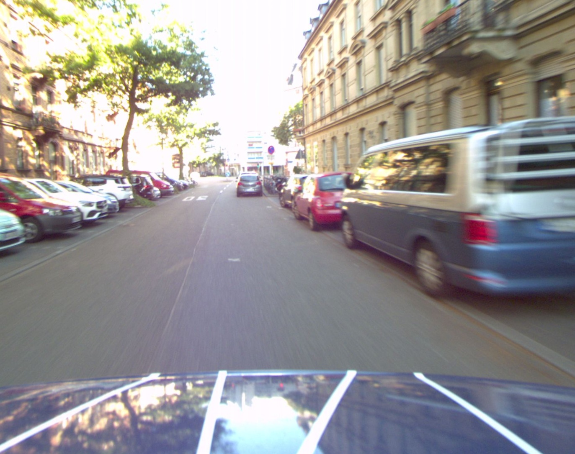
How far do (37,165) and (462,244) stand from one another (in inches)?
1037

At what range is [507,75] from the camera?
11119mm

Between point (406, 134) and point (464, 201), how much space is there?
1417 cm

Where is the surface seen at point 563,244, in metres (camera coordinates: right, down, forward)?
(2.44, 0.11, 4.02)

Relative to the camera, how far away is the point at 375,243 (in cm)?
628

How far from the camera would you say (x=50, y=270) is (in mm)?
6799

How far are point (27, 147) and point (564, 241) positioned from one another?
82.8 ft

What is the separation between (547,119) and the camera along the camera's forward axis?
10.6 metres

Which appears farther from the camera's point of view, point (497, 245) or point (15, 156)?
point (15, 156)

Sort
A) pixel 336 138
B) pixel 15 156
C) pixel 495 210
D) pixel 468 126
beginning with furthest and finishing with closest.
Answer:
pixel 336 138 > pixel 15 156 > pixel 468 126 > pixel 495 210

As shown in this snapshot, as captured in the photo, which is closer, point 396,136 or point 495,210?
point 495,210

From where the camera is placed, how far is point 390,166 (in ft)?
19.3

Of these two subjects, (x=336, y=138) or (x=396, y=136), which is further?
(x=336, y=138)

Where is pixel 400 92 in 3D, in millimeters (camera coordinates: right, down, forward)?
(4685, -5886, 16904)

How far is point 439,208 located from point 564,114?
7882 mm

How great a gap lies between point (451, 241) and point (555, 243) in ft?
2.69

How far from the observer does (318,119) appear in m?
31.3

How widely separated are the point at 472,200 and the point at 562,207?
74 centimetres

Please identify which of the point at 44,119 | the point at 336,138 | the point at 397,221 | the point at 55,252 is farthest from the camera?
the point at 336,138

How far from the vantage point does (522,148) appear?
4.00 metres

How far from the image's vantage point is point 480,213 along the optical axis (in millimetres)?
3952

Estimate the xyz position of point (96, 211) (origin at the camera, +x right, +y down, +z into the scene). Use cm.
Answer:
(-616, -50, 1137)

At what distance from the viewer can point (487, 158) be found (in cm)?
405
